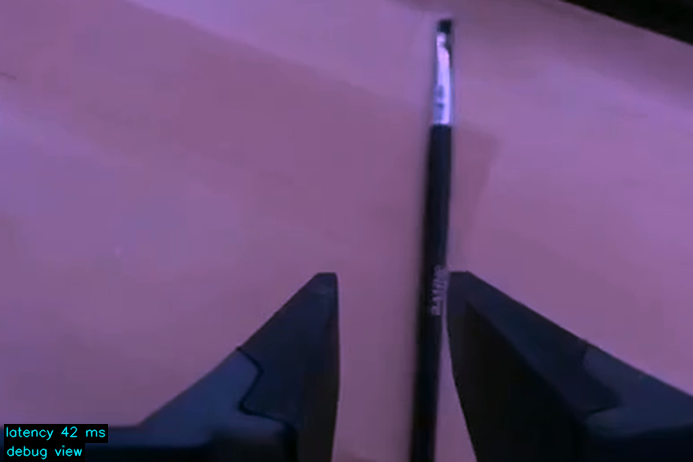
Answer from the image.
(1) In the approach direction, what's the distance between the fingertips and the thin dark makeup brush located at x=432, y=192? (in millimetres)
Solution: 47
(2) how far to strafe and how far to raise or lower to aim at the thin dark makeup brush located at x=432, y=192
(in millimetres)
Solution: right 11 and up 5
